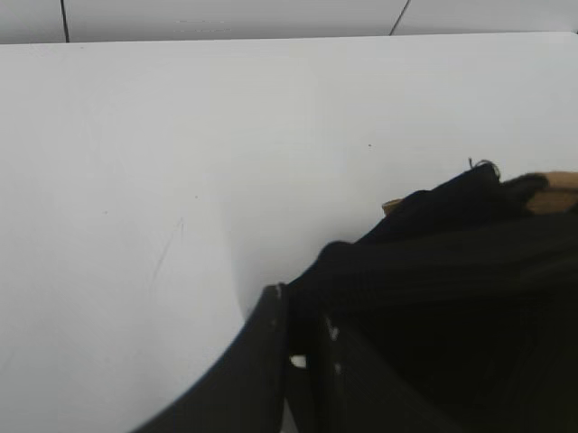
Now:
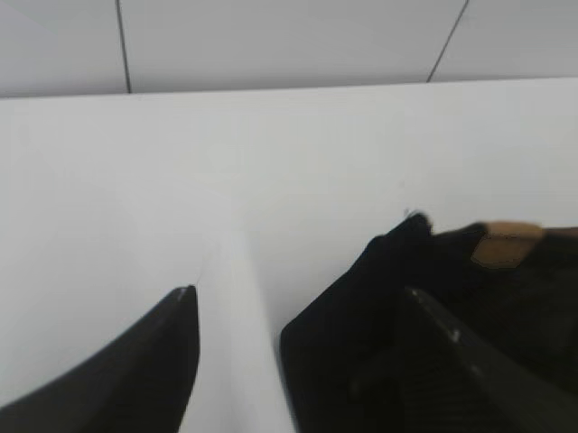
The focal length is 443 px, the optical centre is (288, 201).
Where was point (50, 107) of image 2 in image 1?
out of view
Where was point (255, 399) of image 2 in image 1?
hidden
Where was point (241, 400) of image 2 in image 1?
hidden
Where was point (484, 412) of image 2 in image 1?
on the gripper
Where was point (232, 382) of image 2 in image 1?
hidden
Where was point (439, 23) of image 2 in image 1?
out of view
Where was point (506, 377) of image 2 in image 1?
on the gripper
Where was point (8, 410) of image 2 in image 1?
on the gripper
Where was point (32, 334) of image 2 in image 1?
out of view
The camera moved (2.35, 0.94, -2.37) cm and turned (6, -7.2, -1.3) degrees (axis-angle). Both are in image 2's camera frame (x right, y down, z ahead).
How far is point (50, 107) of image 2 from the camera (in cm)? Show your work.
Match in image 1: out of view, so can't triangulate
Estimated depth ≈ 39.3 cm
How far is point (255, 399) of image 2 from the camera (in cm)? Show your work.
Match in image 1: hidden, so can't triangulate
Estimated depth ≈ 27.8 cm
